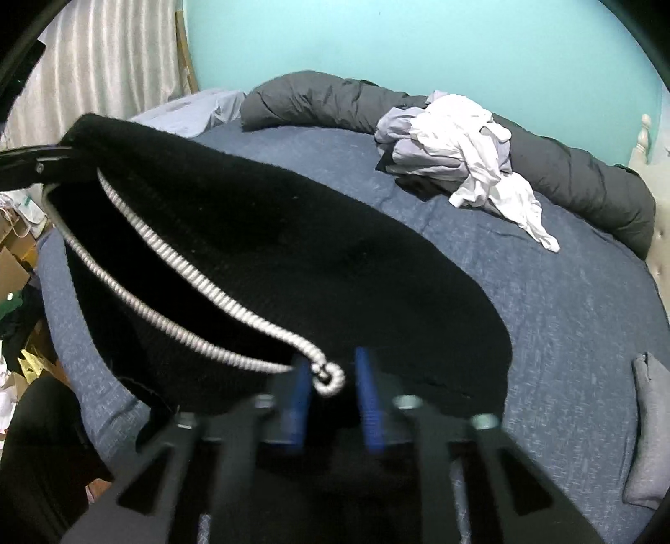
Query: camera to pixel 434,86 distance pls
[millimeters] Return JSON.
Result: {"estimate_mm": 813}
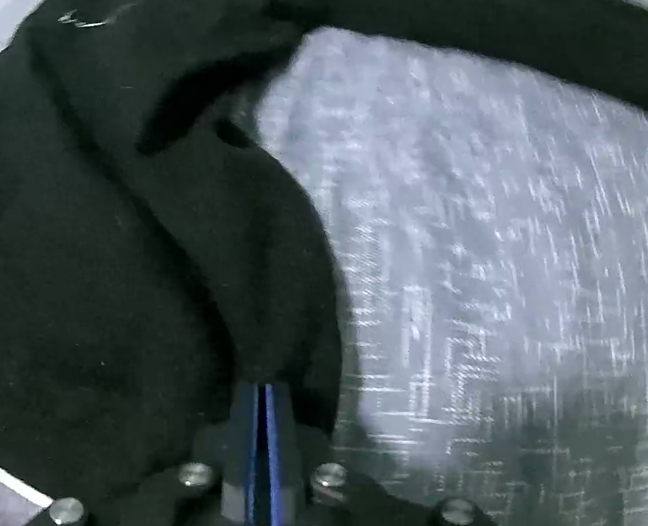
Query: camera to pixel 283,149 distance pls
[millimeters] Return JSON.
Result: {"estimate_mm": 216}
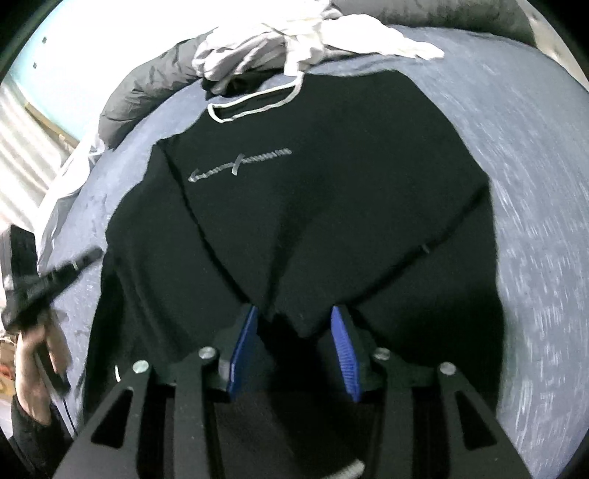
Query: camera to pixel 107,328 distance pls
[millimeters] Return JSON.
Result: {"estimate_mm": 194}
